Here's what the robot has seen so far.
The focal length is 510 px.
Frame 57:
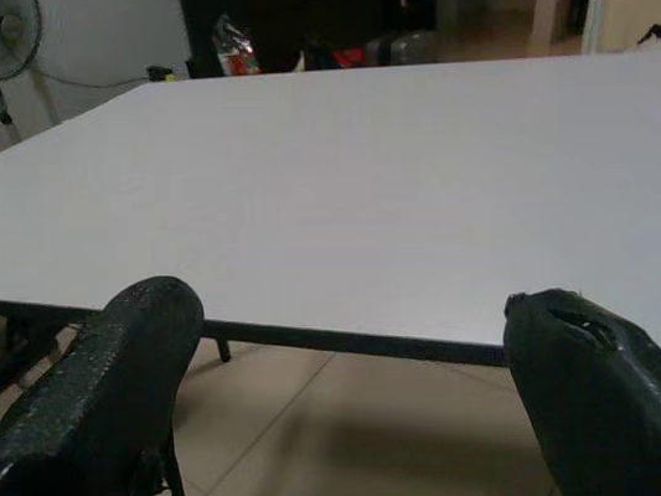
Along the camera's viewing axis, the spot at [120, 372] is 7 centimetres out.
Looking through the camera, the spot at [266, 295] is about 32 centimetres away.
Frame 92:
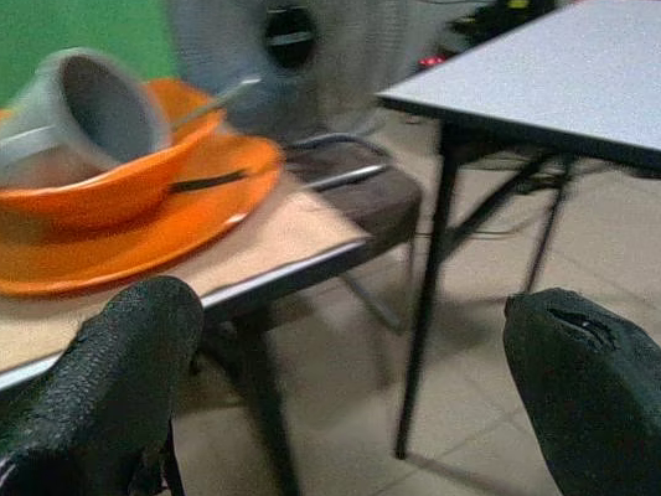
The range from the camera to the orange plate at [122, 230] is 33 centimetres.
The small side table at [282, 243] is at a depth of 32 centimetres.
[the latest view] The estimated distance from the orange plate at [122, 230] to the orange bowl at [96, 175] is 5 centimetres.
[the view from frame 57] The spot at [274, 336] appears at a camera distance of 30 centimetres.
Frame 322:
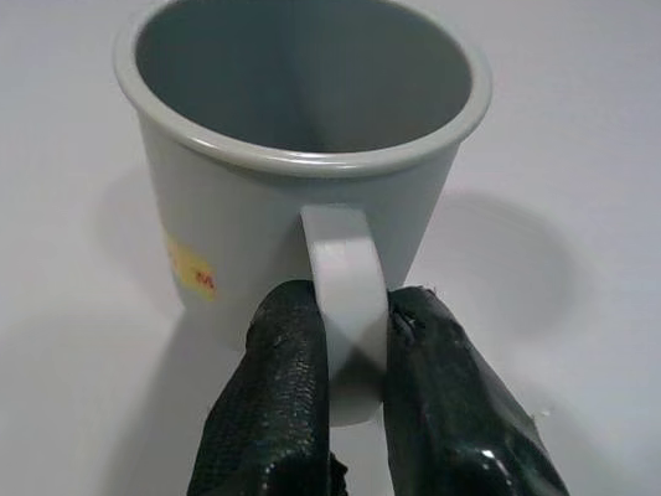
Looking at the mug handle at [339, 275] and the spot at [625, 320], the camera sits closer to the mug handle at [339, 275].
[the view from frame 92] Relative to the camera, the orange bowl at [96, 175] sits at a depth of 30 centimetres.
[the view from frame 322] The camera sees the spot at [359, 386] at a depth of 8 centimetres.
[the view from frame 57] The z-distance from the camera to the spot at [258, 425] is 101 centimetres.
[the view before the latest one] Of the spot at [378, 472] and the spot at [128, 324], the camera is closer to the spot at [128, 324].
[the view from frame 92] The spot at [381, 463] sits 91 centimetres from the camera.
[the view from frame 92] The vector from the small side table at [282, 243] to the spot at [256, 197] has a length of 4 centimetres.
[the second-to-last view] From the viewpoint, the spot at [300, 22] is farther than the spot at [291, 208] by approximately 50 centimetres.
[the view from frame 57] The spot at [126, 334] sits 7 centimetres from the camera.
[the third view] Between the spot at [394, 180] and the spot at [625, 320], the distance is 16 centimetres.
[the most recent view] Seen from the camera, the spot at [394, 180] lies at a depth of 10 centimetres.
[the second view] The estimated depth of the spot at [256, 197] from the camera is 35 centimetres.
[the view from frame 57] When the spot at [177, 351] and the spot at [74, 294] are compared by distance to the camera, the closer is the spot at [177, 351].
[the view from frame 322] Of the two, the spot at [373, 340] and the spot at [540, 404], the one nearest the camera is the spot at [373, 340].
